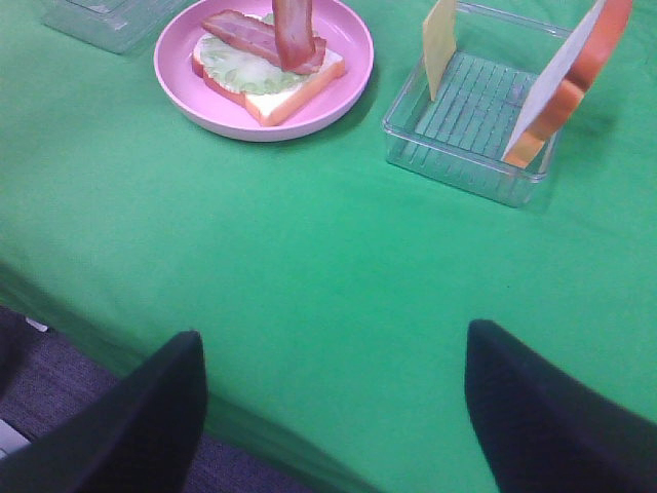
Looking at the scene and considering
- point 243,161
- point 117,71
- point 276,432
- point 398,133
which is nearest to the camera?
point 276,432

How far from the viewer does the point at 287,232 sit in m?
0.41

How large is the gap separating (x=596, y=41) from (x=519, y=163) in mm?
115

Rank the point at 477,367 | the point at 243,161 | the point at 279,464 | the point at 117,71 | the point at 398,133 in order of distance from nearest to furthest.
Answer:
the point at 477,367
the point at 279,464
the point at 398,133
the point at 243,161
the point at 117,71

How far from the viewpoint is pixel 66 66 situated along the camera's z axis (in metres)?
0.52

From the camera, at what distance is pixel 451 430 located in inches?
12.94

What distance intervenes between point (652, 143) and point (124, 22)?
0.54 meters

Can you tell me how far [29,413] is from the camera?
942 mm

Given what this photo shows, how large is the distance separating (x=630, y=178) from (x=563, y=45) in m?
0.13

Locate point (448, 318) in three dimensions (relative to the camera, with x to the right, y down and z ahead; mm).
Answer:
(87, 66, 371)

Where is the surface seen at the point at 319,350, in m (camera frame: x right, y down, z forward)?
(-0.006, 0.086, 0.357)

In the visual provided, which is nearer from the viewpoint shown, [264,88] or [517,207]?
[517,207]

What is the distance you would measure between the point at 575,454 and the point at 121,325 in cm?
35.8

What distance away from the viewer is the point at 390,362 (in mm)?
353

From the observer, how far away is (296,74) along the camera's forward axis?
0.47 meters

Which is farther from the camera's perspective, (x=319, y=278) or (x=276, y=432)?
(x=319, y=278)

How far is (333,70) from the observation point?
1.618 feet

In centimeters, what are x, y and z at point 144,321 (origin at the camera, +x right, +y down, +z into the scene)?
(-13.3, 6.8, 37.3)

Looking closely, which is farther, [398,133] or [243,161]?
[243,161]

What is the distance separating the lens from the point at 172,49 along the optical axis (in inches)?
19.77

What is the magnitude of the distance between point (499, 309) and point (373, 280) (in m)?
0.09

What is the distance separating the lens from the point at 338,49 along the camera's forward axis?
52.4 cm

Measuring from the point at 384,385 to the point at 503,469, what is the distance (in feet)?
0.82
